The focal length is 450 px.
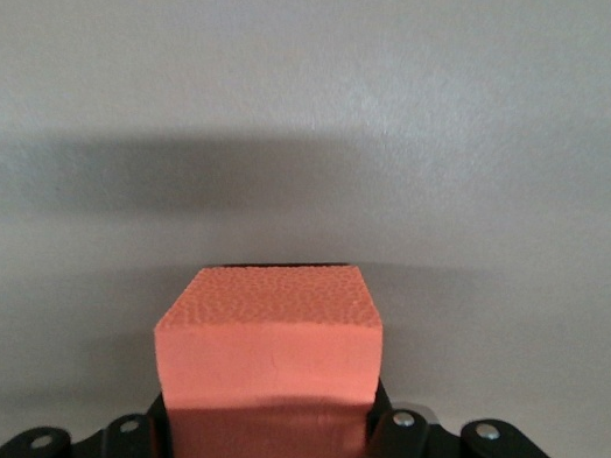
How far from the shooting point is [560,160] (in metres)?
0.168

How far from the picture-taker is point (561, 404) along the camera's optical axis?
18.2cm

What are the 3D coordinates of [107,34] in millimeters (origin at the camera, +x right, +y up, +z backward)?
(-71, 70, -161)

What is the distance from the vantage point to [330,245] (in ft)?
0.565

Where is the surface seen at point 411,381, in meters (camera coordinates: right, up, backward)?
(0.042, -0.061, -0.181)

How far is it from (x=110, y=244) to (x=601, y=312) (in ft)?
0.634

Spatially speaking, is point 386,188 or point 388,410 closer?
point 388,410

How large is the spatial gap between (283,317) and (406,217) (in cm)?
6.8

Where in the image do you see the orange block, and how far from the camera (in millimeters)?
(268, 365), 127 millimeters

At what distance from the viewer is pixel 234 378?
0.418 ft

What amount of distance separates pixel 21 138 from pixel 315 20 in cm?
11.7

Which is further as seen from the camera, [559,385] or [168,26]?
[559,385]

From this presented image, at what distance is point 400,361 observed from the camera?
18.0cm

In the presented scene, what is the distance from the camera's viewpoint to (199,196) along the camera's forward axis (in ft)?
0.556

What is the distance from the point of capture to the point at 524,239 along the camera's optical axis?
0.172 meters

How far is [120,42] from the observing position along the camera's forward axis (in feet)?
0.530

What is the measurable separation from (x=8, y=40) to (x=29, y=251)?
3.05 inches

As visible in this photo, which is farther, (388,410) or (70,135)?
(70,135)
